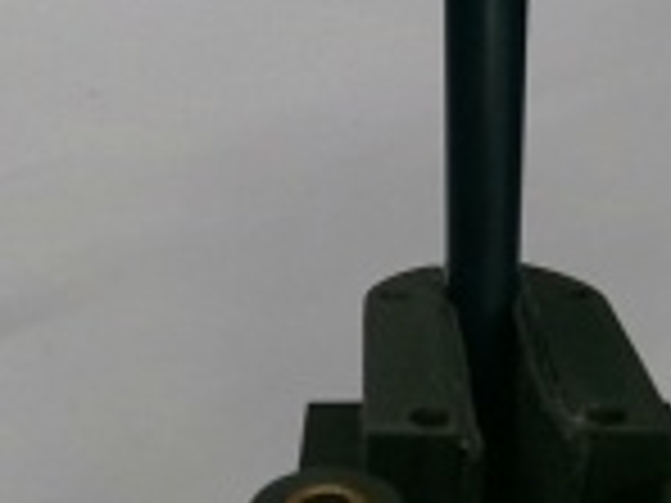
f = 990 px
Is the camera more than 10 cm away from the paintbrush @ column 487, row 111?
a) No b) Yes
a) No
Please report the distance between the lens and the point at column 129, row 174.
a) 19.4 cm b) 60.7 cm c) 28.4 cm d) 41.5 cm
c) 28.4 cm
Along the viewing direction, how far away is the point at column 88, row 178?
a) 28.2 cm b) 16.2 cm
a) 28.2 cm
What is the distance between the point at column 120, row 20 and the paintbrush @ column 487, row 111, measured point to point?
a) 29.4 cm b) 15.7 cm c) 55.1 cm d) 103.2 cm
a) 29.4 cm
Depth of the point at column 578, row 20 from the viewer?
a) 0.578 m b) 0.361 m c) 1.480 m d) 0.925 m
b) 0.361 m
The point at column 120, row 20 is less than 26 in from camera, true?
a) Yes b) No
a) Yes
